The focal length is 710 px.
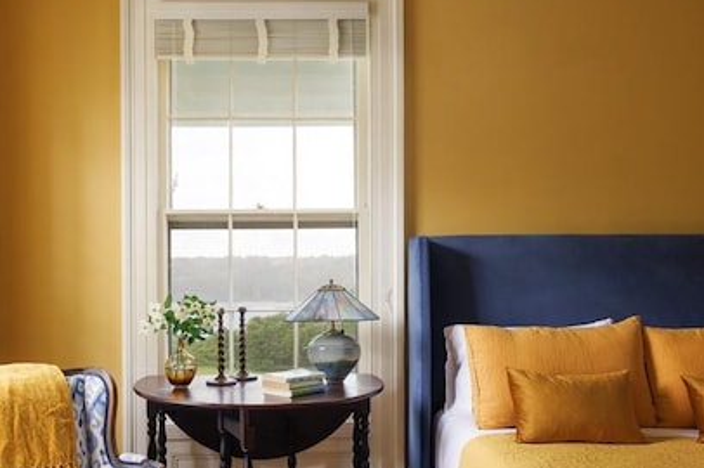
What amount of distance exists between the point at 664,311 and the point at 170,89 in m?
2.63

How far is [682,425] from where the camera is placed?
310 cm

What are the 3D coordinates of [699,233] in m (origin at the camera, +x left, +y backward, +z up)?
(-1.71, -3.75, 0.00)

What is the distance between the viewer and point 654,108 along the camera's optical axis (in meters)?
3.75

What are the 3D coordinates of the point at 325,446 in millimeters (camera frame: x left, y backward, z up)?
(134, -3488, -1051)

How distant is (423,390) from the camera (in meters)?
3.25

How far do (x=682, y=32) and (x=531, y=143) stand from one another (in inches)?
37.0

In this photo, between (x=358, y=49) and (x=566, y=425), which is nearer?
(x=566, y=425)

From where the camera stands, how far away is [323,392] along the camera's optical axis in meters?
3.05

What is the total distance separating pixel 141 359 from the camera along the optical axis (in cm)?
340

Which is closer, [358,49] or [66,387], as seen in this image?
[66,387]

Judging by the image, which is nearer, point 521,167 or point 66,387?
point 66,387

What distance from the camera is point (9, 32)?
3375mm

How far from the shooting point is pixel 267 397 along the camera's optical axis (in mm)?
2931

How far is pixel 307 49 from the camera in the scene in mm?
3536

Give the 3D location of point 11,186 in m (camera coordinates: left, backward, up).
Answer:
(1.67, -3.35, 0.24)

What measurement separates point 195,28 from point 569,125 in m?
1.91

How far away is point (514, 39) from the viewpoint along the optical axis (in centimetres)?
368

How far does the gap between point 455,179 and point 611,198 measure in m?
0.78

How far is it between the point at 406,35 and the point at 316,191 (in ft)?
2.90

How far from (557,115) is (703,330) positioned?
1.21 metres
